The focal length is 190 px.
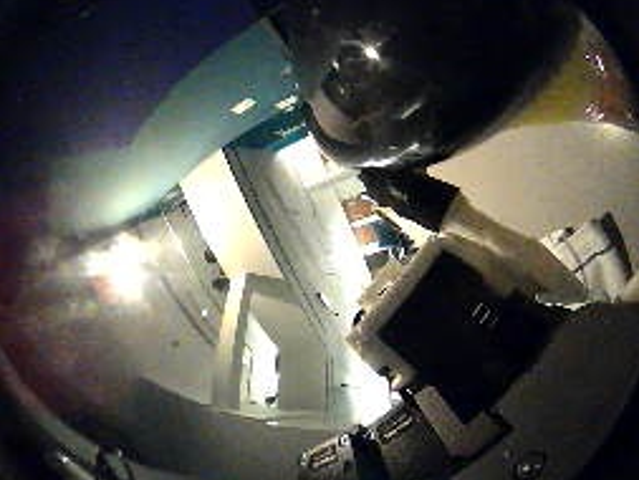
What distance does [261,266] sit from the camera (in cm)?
371.9

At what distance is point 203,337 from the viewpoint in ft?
15.575

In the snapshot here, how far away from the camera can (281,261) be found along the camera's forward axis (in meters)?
3.769

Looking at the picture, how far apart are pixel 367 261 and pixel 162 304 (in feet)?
19.789

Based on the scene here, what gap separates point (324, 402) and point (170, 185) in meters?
5.744

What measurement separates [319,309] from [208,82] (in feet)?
15.233

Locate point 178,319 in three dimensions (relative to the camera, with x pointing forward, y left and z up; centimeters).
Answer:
(428.1, 388.1, -220.2)

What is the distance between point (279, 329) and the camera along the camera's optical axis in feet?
13.619

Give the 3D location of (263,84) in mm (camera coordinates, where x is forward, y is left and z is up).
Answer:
(1668, 599, 1686)

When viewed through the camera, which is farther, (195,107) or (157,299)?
(157,299)

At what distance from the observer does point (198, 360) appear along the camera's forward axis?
169.75 inches

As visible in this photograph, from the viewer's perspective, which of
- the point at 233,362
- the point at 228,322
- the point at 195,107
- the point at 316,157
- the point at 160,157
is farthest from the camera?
the point at 316,157

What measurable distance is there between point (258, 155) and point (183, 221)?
2.994 metres

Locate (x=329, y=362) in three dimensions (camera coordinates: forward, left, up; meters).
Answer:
(4.207, -0.251, -2.992)

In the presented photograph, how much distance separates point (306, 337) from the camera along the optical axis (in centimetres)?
408.5

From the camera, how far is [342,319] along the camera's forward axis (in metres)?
5.545

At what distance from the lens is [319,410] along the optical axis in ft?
11.225

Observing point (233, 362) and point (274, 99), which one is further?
point (233, 362)

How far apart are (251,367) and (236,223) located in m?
4.106

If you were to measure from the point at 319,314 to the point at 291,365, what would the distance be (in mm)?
1534

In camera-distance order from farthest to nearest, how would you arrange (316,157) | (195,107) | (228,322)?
(316,157) > (228,322) > (195,107)

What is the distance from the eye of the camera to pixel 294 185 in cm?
530.5

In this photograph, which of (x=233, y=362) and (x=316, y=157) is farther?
(x=316, y=157)
